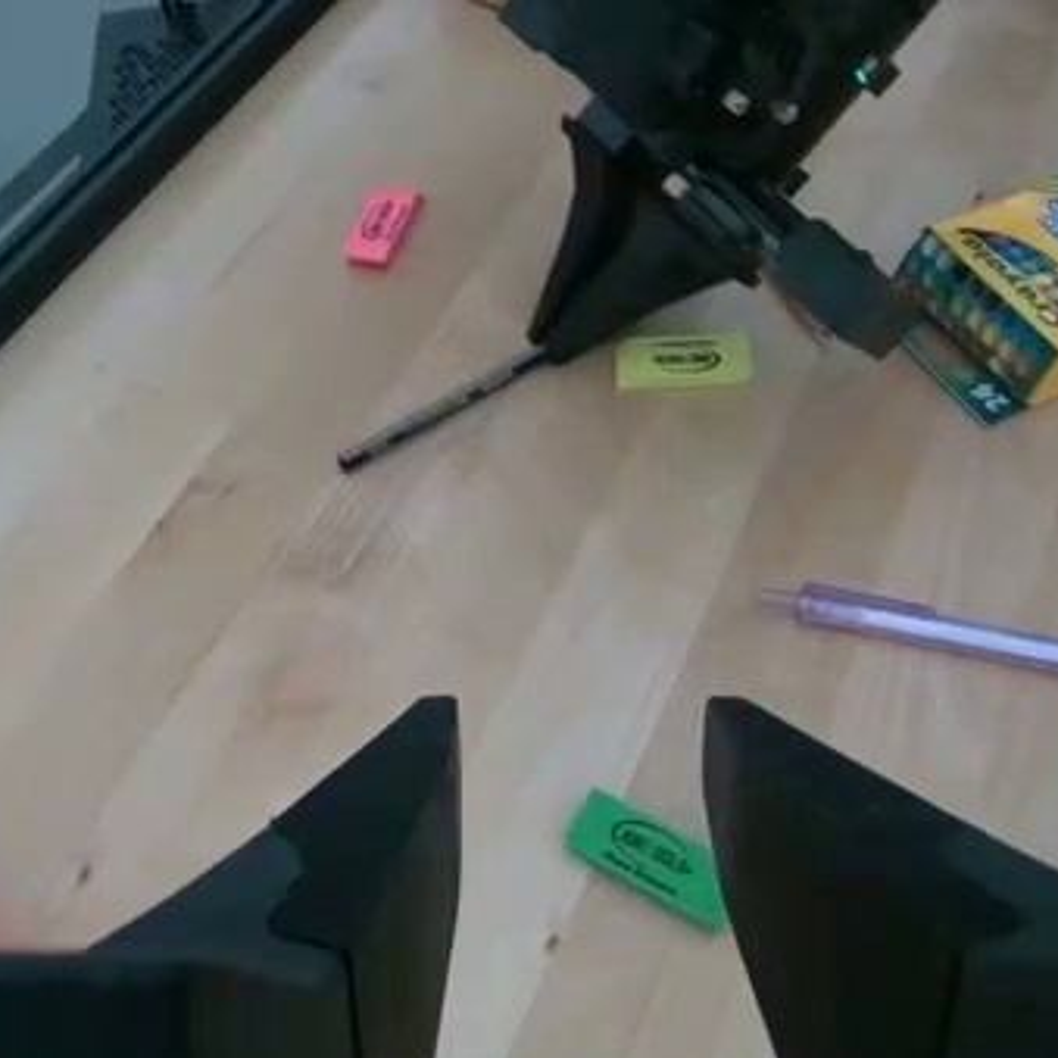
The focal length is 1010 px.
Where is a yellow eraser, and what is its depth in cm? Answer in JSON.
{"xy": [681, 363], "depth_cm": 37.9}
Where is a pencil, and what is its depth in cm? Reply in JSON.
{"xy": [460, 404], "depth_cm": 37.7}
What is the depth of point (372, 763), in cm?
8.9
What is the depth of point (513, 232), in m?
0.42
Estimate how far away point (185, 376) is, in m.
0.39
